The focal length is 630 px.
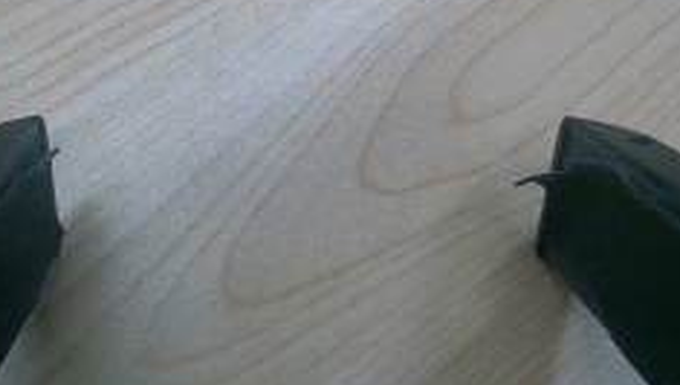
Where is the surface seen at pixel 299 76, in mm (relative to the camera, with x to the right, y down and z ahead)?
(-8, -22, 116)

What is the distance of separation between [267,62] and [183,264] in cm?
4.1

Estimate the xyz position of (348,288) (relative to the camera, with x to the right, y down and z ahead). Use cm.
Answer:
(0.1, 1.5, 10.2)

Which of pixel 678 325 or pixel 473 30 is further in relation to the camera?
pixel 473 30

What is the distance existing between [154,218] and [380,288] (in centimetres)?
3.8

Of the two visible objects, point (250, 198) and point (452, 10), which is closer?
point (250, 198)

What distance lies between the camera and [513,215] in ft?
0.363

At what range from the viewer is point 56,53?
0.111 meters

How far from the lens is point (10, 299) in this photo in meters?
0.072

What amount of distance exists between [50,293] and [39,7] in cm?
5.8

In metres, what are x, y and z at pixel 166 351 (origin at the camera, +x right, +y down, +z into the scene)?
(-0.027, 0.024, 0.094)

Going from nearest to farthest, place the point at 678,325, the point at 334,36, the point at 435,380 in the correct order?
the point at 678,325, the point at 435,380, the point at 334,36

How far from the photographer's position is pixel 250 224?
0.340ft

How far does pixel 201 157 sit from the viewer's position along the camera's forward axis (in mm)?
107

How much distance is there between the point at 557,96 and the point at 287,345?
0.068 m

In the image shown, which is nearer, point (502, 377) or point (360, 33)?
point (502, 377)

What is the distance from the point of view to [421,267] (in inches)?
4.12

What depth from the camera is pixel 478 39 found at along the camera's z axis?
0.124 meters

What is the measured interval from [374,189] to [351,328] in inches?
0.95

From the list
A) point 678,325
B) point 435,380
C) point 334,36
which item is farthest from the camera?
point 334,36

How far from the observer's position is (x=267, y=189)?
0.350ft

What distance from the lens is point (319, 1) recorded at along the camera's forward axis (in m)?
0.123

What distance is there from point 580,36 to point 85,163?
9.7 centimetres
